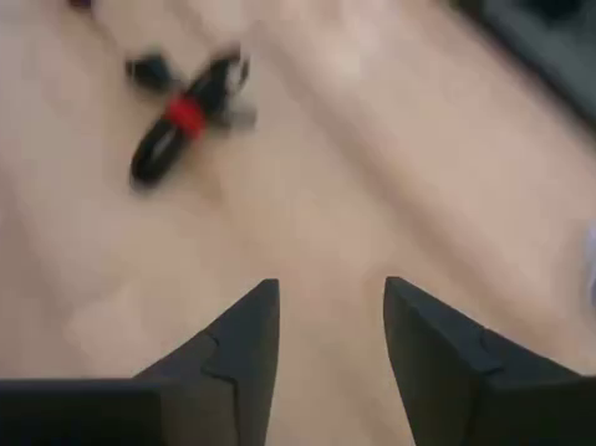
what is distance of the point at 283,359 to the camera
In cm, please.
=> about 26.4 cm
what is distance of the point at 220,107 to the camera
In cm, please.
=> about 32.4 cm
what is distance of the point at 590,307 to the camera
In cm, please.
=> about 33.4 cm
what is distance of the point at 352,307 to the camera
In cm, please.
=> about 29.0 cm
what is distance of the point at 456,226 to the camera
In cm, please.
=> about 34.3 cm
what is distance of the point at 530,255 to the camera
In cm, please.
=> about 34.6 cm
